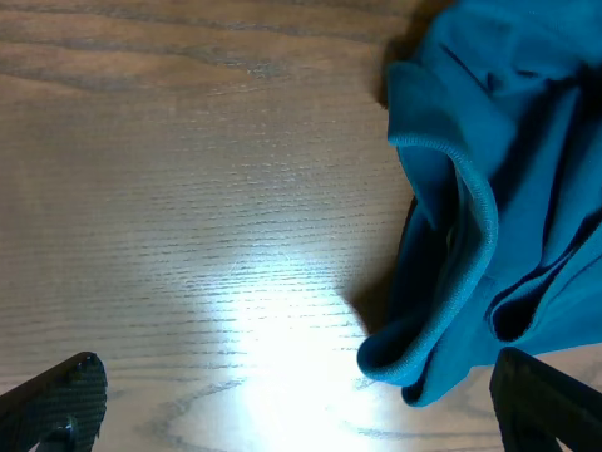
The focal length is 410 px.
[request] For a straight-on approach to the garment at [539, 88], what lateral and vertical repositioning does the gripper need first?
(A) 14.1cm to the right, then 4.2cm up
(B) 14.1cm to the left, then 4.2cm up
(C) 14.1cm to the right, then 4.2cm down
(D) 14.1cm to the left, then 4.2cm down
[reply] (A) 14.1cm to the right, then 4.2cm up
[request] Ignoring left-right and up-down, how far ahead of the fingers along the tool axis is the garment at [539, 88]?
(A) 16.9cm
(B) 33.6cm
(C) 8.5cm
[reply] (A) 16.9cm
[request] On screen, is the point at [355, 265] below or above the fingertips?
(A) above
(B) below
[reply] (A) above
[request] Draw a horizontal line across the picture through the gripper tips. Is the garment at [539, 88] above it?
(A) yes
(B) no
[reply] (A) yes
